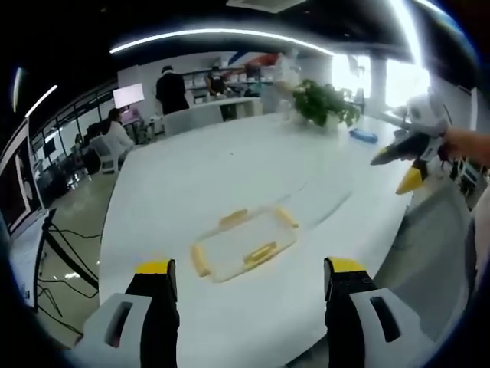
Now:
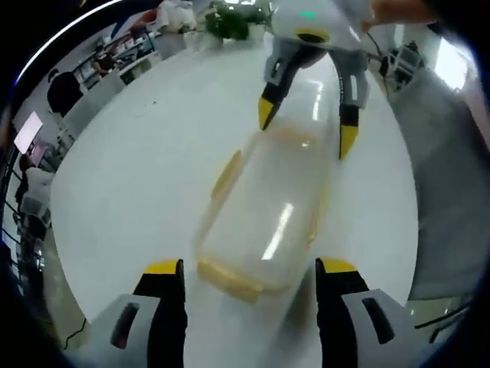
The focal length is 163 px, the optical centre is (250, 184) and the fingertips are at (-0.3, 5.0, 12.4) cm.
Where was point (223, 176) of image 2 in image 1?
[230, 217]
